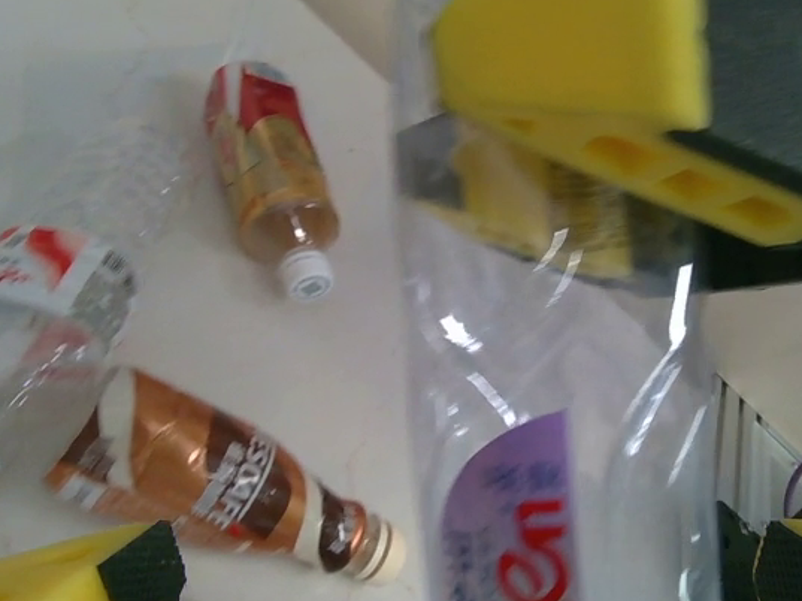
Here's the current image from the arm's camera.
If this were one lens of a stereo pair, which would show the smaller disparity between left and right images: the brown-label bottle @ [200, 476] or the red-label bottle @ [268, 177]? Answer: the red-label bottle
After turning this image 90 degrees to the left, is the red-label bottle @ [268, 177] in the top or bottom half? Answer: bottom
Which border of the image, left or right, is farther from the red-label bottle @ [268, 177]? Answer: right
